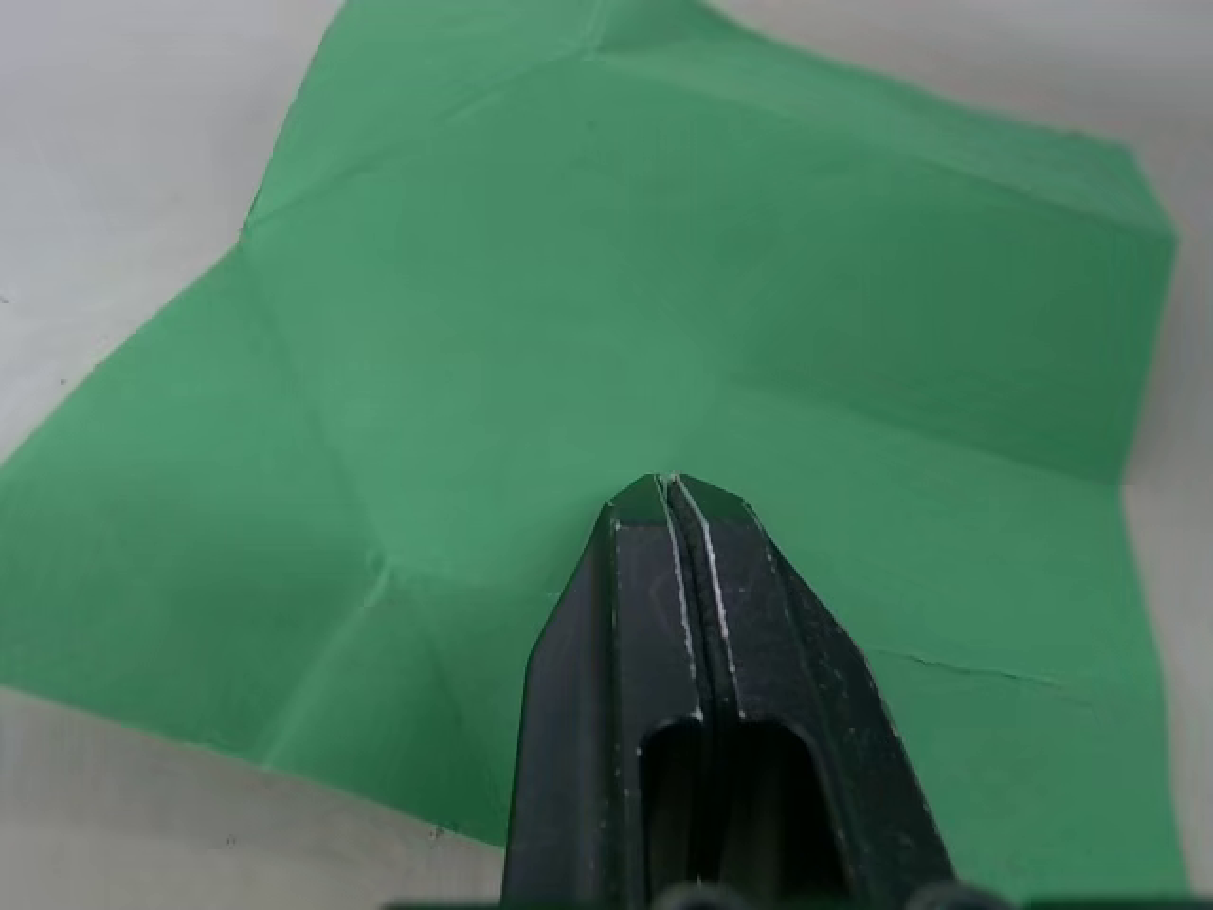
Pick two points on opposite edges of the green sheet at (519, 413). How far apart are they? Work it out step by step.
True size ~ 15.5 cm
Opposite edges: (97, 370), (1119, 476)
Size in pixels = sqrt((1119 - 97)**2 + (476 - 370)**2) = 1027 px
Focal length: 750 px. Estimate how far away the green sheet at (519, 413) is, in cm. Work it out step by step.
Depth = focal length * true size / size in pixels = 750 * 15.5 / 1027 = 11.3 cm
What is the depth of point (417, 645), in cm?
8.9
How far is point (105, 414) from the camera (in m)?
0.10
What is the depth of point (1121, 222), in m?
0.13
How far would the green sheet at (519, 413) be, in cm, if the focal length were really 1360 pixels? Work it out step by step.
Depth = focal length * true size / size in pixels = 1360 * 15.5 / 1027 = 20.5 cm
